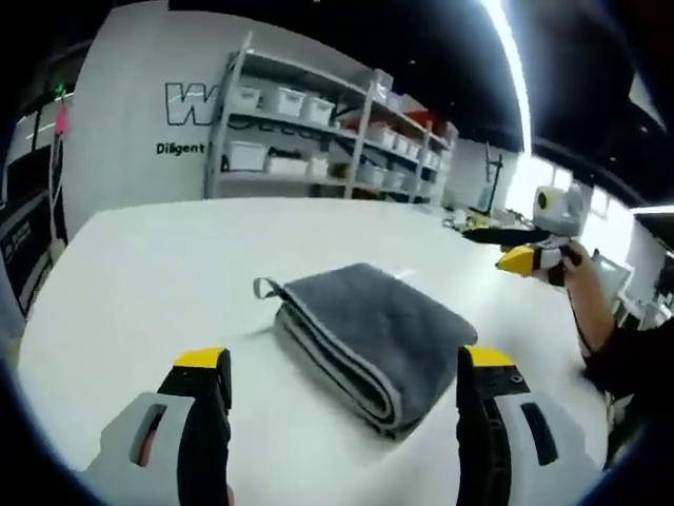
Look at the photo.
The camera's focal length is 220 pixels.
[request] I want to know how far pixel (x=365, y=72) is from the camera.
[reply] 229.4 centimetres.
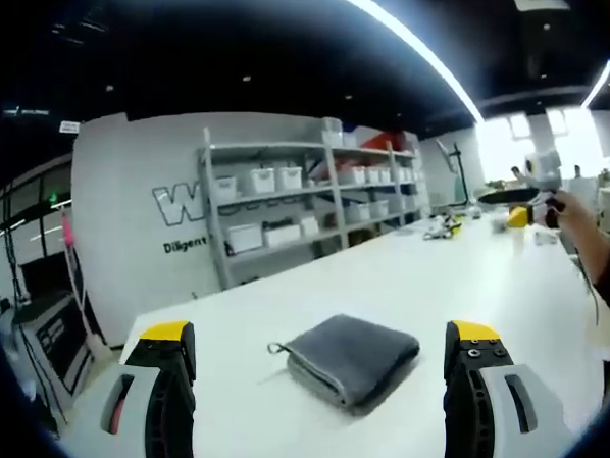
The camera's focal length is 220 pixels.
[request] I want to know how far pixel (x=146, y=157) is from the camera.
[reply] 201.8 centimetres.
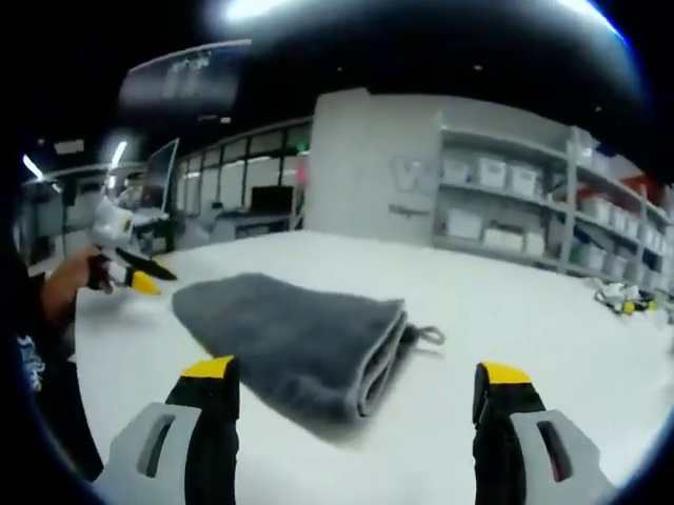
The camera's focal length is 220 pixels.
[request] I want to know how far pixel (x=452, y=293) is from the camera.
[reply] 47.4 centimetres.
